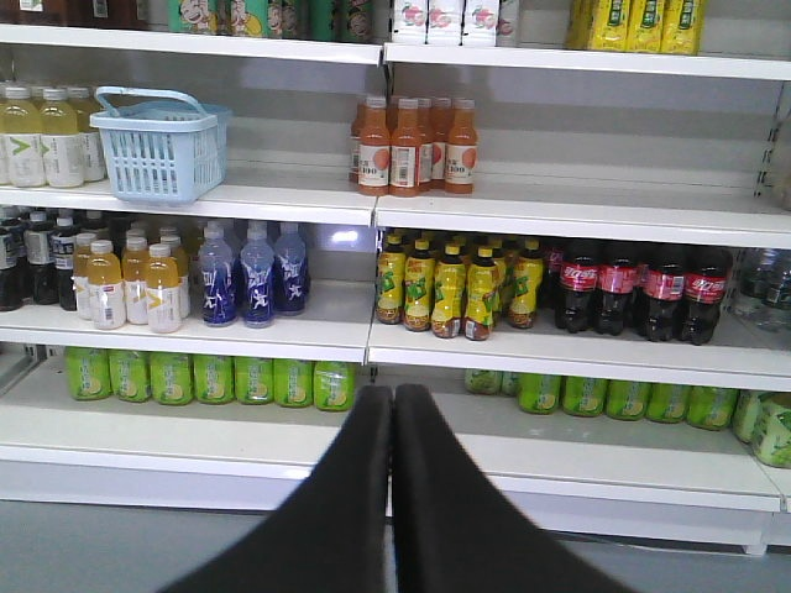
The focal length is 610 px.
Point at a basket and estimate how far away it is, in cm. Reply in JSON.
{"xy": [166, 155], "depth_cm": 109.4}
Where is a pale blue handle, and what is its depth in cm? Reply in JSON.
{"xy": [103, 92], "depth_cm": 106.5}
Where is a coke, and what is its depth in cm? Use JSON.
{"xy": [581, 258], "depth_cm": 133.7}
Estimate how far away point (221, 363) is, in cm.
146.4
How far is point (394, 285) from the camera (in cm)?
135.7
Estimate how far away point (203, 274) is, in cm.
130.1
